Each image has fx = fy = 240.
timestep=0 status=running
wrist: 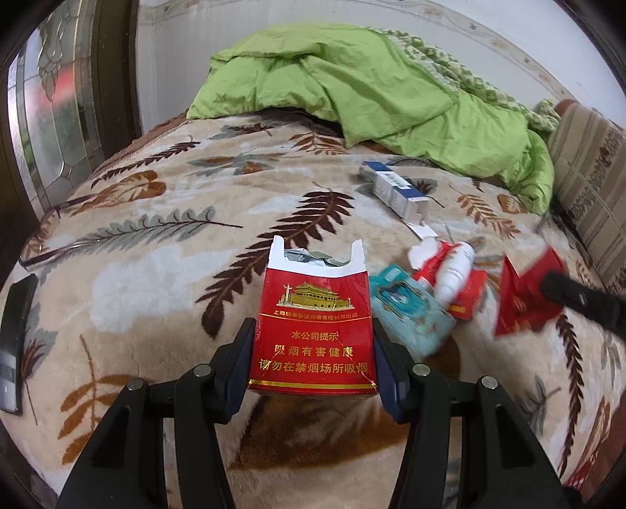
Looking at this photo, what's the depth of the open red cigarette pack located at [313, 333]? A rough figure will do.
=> Roughly 0.11 m from the viewpoint.
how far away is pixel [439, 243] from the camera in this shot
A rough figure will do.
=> Approximately 0.23 m.
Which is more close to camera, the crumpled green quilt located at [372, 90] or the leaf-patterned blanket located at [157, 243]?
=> The leaf-patterned blanket, by the look of it.
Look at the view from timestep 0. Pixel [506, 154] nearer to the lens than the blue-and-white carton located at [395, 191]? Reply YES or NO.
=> NO
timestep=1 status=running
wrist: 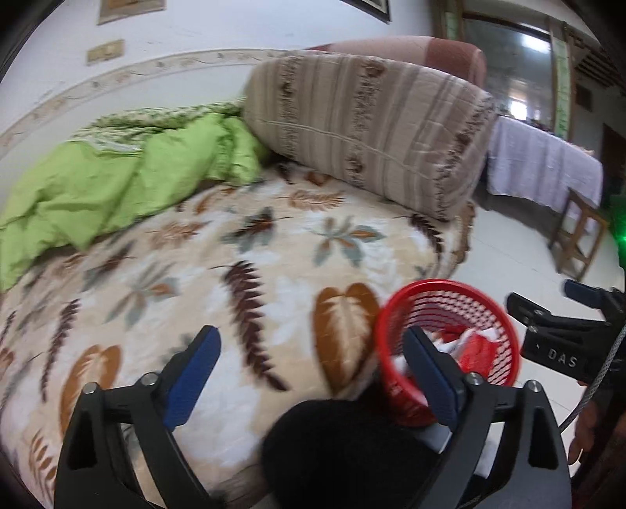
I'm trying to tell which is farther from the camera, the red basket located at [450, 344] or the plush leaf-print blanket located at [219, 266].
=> The plush leaf-print blanket is further away.
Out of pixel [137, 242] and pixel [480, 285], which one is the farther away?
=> Farther: pixel [480, 285]
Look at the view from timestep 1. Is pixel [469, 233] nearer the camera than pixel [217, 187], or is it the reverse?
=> It looks like pixel [469, 233] is nearer.
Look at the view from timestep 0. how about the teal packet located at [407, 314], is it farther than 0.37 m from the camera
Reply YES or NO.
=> NO
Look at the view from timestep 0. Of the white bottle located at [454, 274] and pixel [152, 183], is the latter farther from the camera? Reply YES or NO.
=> YES
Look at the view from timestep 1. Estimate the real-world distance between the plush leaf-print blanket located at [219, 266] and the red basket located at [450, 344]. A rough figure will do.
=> Straight line: 0.38 m.
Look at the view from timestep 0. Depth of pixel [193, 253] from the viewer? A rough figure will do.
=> 0.20 m from the camera.
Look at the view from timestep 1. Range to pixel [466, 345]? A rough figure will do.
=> About 0.26 m from the camera.
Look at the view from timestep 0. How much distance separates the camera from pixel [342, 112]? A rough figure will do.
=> 0.42 m or so.
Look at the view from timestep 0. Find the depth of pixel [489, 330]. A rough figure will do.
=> It's roughly 0.18 m from the lens.
